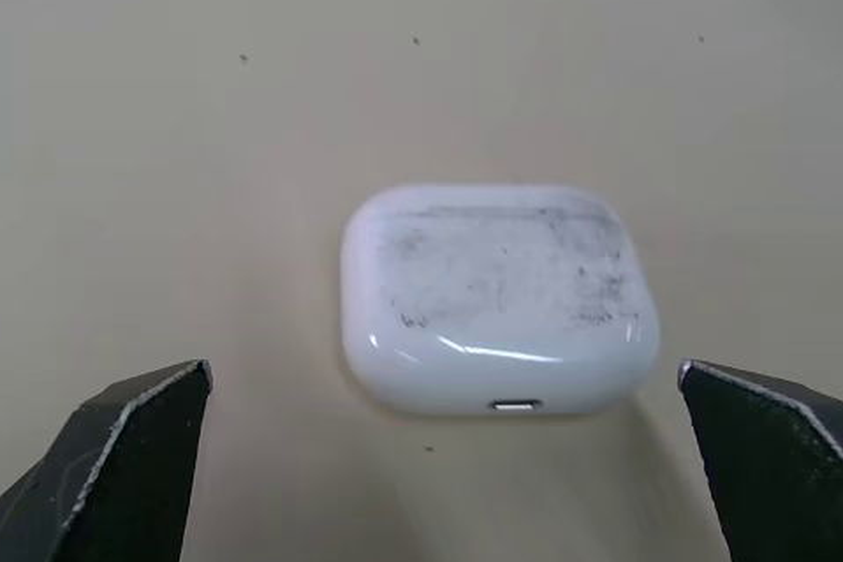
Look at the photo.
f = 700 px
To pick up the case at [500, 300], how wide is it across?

The case at [500, 300]: about 5.0 centimetres.

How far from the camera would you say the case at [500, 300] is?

Approximately 11.0 centimetres.

